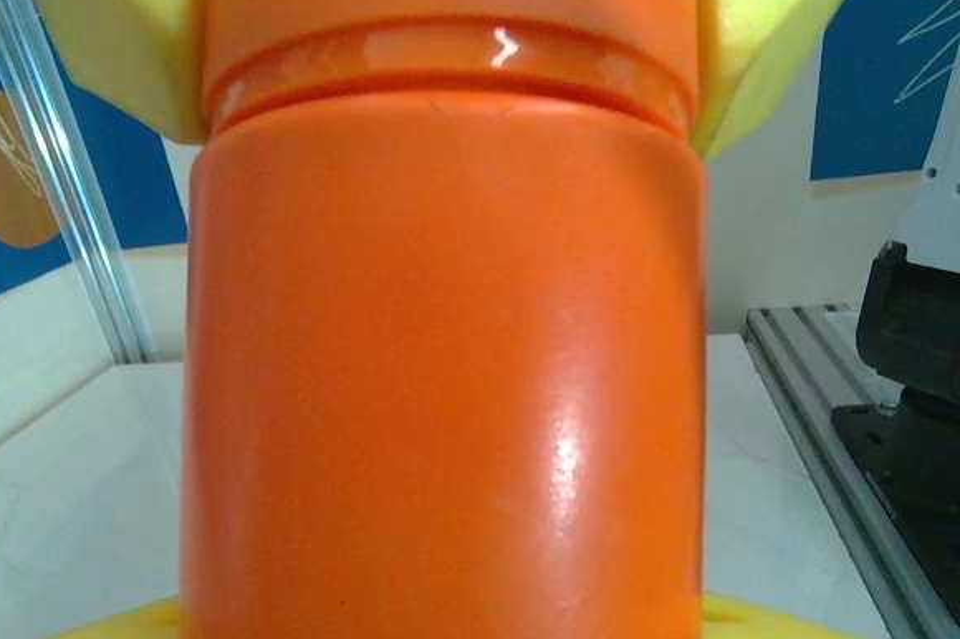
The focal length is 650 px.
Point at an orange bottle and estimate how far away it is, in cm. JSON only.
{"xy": [442, 437], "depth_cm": 5.3}
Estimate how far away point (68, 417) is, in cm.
67.1
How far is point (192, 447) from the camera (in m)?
0.061
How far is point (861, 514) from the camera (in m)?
0.373
